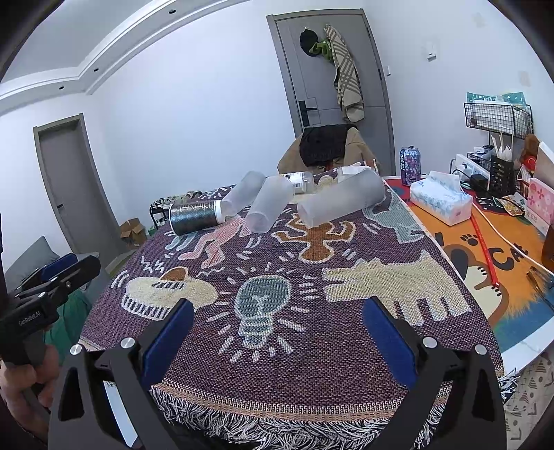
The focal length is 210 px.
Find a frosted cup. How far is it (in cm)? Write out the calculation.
Location: (276, 194)
Edges: (256, 197), (282, 211)
Apparent size = √((282 - 256)² + (211 - 197)²) = 30 px
Actual size ≈ 6.7 cm
Depth = focal length · actual size / apparent size = 210 · 6.7 / 30 = 46.9 cm
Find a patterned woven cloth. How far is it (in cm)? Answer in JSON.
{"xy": [279, 363], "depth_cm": 19.7}
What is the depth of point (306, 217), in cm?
41.2
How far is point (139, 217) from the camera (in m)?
2.379
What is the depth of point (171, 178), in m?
2.060
